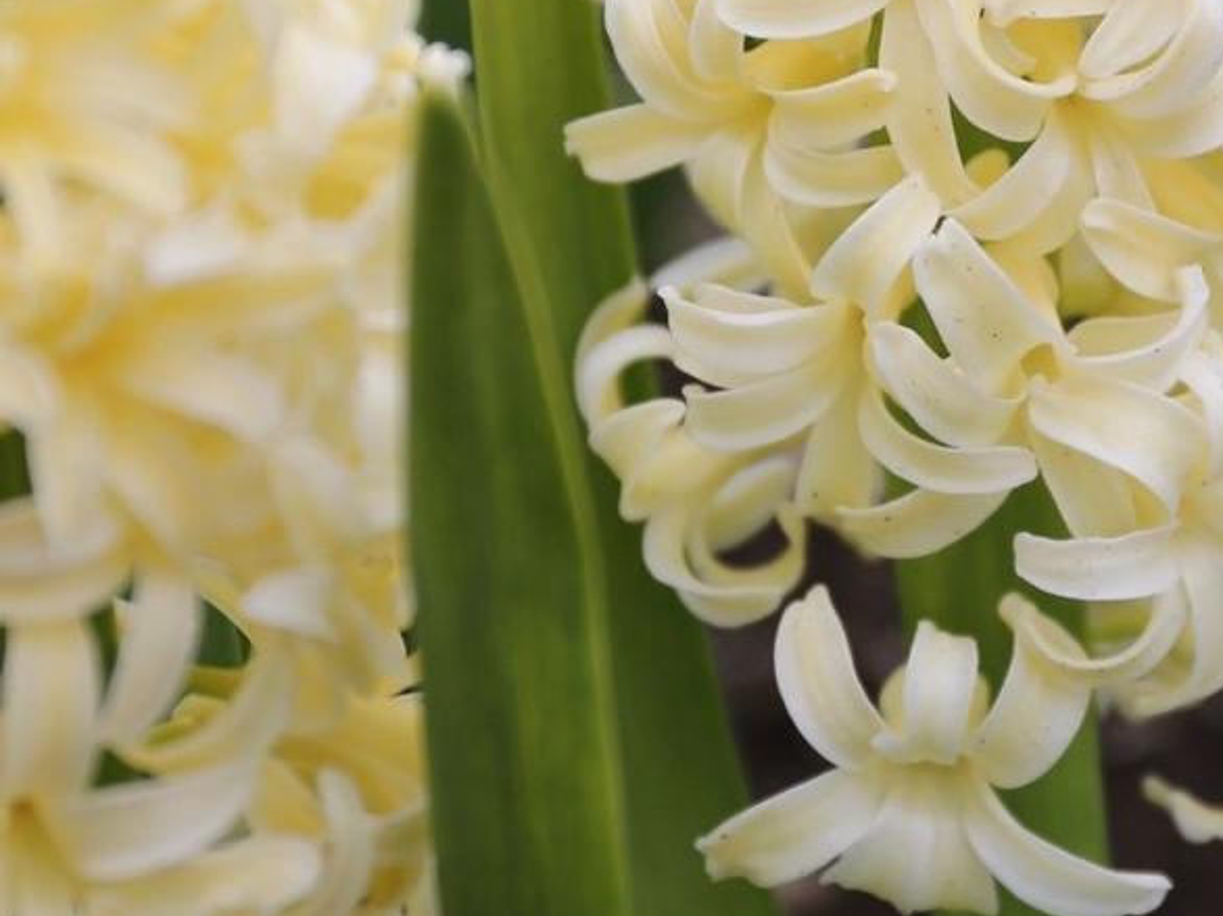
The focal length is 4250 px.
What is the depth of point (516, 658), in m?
0.29
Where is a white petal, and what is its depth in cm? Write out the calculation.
Pixel: (1057, 871)
Edges: (965, 829), (1153, 910)
Apparent span = sqrt((1153 - 965)**2 + (910 - 829)**2) = 205 px
Actual span ~ 1.5 cm
Depth = focal length * actual span / apparent span = 4250 * 1.5 / 205 = 31.1 cm
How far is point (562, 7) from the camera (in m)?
0.33
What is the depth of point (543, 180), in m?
0.34
